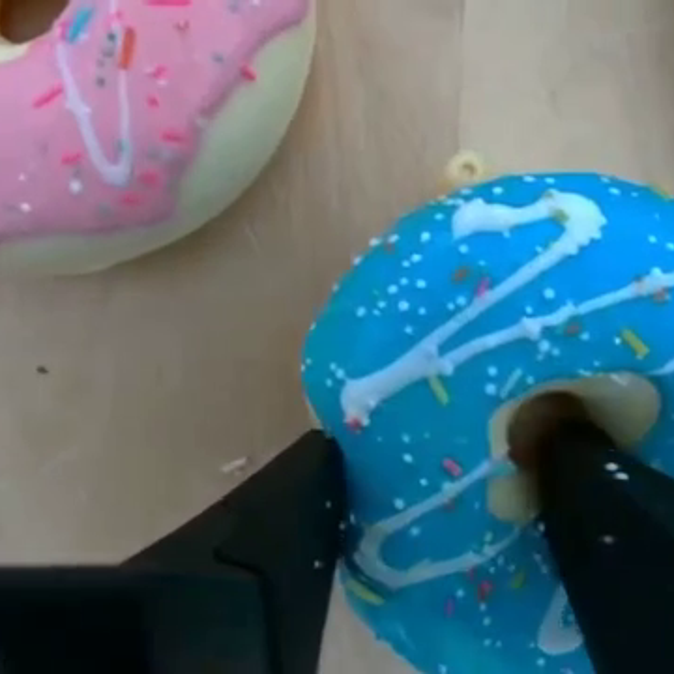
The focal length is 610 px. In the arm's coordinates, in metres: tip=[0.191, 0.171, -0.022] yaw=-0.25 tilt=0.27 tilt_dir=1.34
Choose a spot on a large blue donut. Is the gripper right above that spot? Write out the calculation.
Large blue donut: at (568, 394)
Spot straight below the gripper: (441, 442)
Error right in the image: about 0.016 m
Error up in the image: about 0.012 m
Image right, in the arm's axes = (cos(yaw), sin(yaw)) = (cos(-0.25), sin(-0.25)) = (0.969, -0.247)
Image up, in the arm's axes = (-sin(yaw), cos(yaw)) = (0.247, 0.969)
Move = error right * image right + error up * image up = 0.016 * (0.969, -0.247) + 0.012 * (0.247, 0.969) = (0.018, 0.008) m
Target = tip + move = (0.191, 0.171) + (0.018, 0.008) = (0.209, 0.179) m
Distance to move = sqrt(0.018^2 + 0.008^2) = 0.01970 m
Lined up (within 0.02 m)? 0.01970 < 0.02, so yes
